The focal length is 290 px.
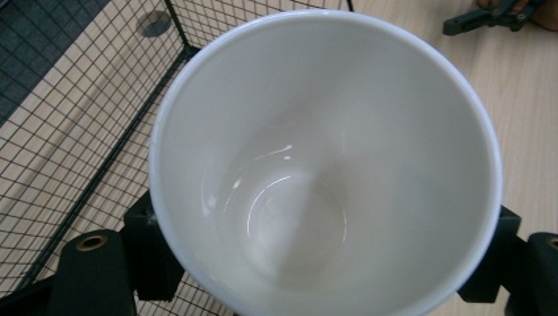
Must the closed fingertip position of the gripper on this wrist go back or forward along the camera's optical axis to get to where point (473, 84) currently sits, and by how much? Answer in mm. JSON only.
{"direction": "forward", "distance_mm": 226}

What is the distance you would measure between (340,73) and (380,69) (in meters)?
0.010

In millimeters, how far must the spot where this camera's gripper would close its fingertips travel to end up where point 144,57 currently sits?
339

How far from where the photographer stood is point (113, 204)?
0.290 meters

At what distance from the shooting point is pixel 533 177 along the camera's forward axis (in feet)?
0.972

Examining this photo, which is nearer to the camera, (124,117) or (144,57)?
(124,117)

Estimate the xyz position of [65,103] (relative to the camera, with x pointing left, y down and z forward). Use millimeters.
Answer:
(253, -65, 335)

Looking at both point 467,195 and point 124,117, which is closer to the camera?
point 467,195

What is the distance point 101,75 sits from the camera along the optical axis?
35.0 centimetres

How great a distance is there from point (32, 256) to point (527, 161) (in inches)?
20.17

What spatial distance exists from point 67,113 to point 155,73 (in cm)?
10.6

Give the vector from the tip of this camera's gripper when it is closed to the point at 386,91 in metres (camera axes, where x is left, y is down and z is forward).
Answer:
(-0.017, -0.024, -0.044)

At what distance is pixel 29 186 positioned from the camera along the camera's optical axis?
0.984 feet

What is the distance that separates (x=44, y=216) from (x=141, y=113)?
5.61 inches

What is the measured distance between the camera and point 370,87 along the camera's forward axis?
0.072 meters

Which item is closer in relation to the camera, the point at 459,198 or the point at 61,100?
the point at 459,198

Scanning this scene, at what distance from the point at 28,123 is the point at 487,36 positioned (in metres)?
0.574

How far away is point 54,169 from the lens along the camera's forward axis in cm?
30.7

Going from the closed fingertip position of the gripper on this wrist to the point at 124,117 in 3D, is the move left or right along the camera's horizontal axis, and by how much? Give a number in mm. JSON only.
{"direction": "left", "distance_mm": 188}

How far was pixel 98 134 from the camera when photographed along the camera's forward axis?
0.320 metres

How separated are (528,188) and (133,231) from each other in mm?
367

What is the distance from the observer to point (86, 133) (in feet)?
1.052

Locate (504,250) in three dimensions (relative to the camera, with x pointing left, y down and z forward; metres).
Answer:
(-0.055, 0.023, 0.069)

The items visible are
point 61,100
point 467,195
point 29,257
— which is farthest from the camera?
point 61,100

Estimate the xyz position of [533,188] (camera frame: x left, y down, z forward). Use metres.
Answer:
(-0.262, 0.032, 0.292)

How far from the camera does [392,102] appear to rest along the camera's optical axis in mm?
70

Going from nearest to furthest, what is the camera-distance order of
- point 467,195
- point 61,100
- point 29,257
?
point 467,195 < point 29,257 < point 61,100
